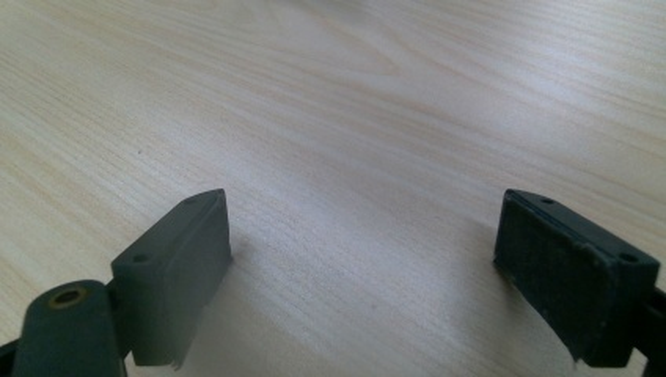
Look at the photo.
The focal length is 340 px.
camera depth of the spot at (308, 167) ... 119 mm
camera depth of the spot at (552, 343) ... 92 mm
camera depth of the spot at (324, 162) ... 120 mm
